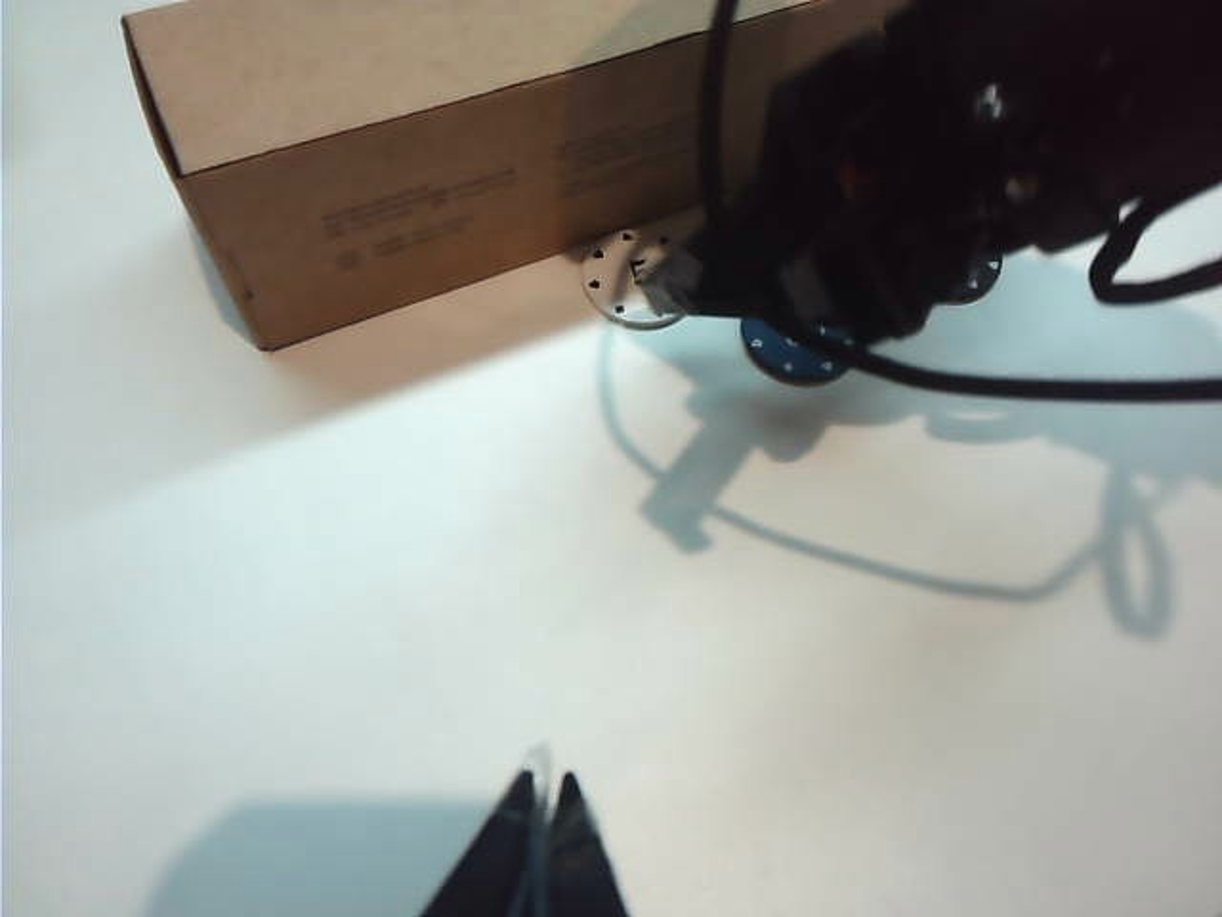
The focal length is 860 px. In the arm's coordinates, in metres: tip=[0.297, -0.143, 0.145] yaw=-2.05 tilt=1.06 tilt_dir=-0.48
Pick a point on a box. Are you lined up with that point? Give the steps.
Box: pixel (371, 157)
Spot straight below the gripper: (572, 908)
Error right in the picture ≈ -0.056 m
Error up in the picture ≈ 0.160 m
Picture right, in the arm's axes = (cos(yaw), sin(yaw)) = (cos(-2.05), sin(-2.05)) = (-0.461, -0.887)
Picture up, in the arm's axes = (-sin(yaw), cos(yaw)) = (0.887, -0.461)
Move = error right · picture right + error up · picture up = -0.056 · (-0.461, -0.887) + 0.160 · (0.887, -0.461) = (0.168, -0.024) m
New position = tip + move = (0.297, -0.143) + (0.168, -0.024) = (0.465, -0.167) m
Length of the move = √(0.168² + (-0.024)²) = 0.170 m
Lined up (within 0.02 m)? 0.170 ≥ 0.02, so no
